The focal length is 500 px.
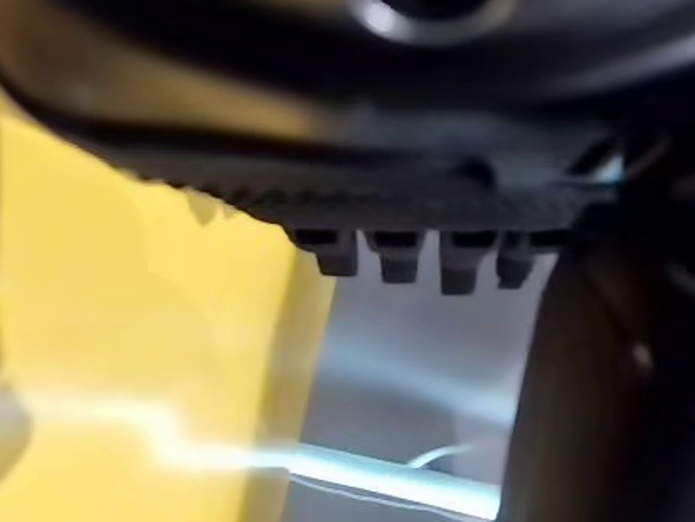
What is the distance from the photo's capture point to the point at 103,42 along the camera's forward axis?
0.050 m

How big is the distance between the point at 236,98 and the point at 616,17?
0.109ft

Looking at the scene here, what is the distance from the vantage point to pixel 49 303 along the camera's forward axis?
14.6 centimetres

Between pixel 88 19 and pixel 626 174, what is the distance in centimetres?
5.1

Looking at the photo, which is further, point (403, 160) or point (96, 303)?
point (96, 303)

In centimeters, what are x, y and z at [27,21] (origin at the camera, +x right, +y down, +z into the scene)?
(-2.6, -2.0, 5.1)

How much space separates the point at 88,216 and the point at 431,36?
137 mm

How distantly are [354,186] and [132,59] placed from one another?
2.4cm

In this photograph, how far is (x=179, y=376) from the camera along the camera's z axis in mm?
232

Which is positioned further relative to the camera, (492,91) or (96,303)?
(96,303)

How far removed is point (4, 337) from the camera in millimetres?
132

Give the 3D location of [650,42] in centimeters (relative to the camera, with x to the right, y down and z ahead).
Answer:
(2.5, -1.8, 4.1)

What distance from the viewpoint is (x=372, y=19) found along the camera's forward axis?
4.5 centimetres

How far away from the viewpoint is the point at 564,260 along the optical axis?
0.198ft

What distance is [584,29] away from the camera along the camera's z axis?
0.041 metres

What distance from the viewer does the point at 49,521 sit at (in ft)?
0.524

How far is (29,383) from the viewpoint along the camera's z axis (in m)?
0.143

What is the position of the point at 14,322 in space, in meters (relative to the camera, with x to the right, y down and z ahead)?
(-0.078, 0.016, 0.135)

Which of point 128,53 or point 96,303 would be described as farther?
point 96,303

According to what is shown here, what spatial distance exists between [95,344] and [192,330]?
0.069m
